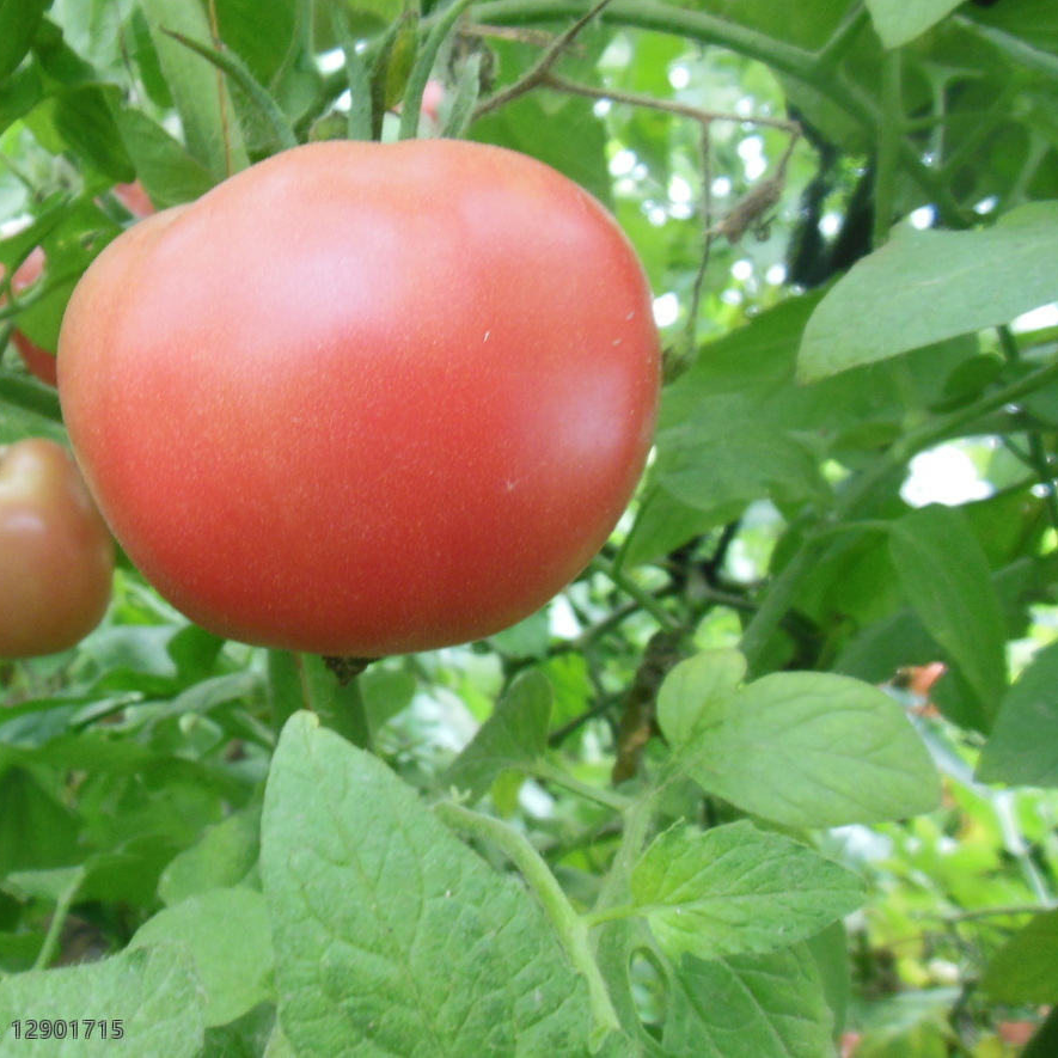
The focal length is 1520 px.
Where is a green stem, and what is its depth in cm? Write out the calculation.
Location: (742, 46)
Endpoints: (489, 2), (971, 218)
Size in pixels = sqrt((971 - 489)^2 + (218 - 2)^2) = 528 px
Real size: about 9.8 cm
Depth = focal length * real size / size in pixels = 1520 * 9.8 / 528 = 28.2 cm
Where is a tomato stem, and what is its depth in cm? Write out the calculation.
Location: (549, 900)
Endpoints: (448, 800), (618, 1027)
Size in pixels = sqrt((618 - 448)^2 + (1027 - 800)^2) = 284 px
Real size: about 3.5 cm
Depth = focal length * real size / size in pixels = 1520 * 3.5 / 284 = 18.7 cm
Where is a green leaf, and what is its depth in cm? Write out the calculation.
Location: (802, 748)
Endpoints: (661, 720), (936, 777)
Size in pixels = sqrt((936 - 661)^2 + (777 - 720)^2) = 281 px
Real size: about 4.0 cm
Depth = focal length * real size / size in pixels = 1520 * 4.0 / 281 = 21.6 cm
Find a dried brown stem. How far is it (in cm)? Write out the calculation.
Location: (667, 106)
Endpoints: (540, 83), (799, 129)
Size in pixels = sqrt((799 - 540)^2 + (129 - 83)^2) = 263 px
Real size: about 4.5 cm
Depth = focal length * real size / size in pixels = 1520 * 4.5 / 263 = 26.0 cm
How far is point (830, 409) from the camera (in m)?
0.350
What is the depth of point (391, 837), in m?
0.159
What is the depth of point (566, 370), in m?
0.212
